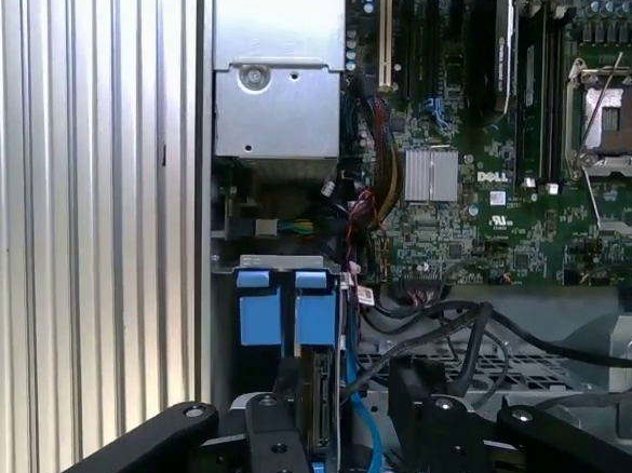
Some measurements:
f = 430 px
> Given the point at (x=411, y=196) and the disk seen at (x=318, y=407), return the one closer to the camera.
The disk seen at (x=318, y=407)
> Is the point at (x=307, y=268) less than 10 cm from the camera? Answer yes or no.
No
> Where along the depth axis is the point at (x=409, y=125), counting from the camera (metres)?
0.36 m
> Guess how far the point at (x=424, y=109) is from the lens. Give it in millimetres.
362 mm
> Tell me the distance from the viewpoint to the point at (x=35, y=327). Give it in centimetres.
37 cm
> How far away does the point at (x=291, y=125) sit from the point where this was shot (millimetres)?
215 mm
